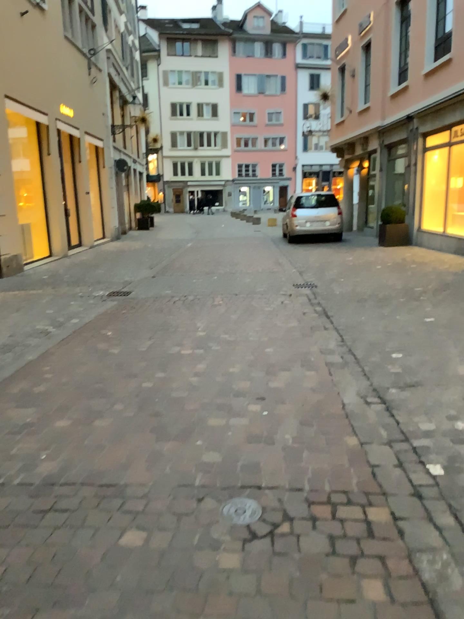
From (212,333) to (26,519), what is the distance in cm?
291

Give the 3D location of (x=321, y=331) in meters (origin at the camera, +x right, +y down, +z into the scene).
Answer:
(0.87, 0.27, 4.91)

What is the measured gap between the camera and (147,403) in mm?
3334

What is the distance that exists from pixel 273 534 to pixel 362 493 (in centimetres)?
52

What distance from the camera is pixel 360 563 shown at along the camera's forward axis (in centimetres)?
184

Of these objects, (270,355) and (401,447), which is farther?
(270,355)

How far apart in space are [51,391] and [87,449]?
105cm

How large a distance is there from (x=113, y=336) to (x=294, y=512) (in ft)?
10.5

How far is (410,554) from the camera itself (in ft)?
6.22

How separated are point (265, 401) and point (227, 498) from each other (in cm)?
114

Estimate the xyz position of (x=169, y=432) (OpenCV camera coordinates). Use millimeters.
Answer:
(-352, 741, 2904)

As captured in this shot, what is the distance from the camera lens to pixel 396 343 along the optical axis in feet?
14.5

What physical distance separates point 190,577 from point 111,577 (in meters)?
0.28

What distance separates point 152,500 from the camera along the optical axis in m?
2.24

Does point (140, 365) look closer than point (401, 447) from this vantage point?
No

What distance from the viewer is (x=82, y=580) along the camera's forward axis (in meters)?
1.77

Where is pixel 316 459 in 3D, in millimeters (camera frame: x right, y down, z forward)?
(434, 794, 2584)

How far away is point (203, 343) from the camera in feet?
15.2

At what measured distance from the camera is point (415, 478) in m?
2.41

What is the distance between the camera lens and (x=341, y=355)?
4.23 metres
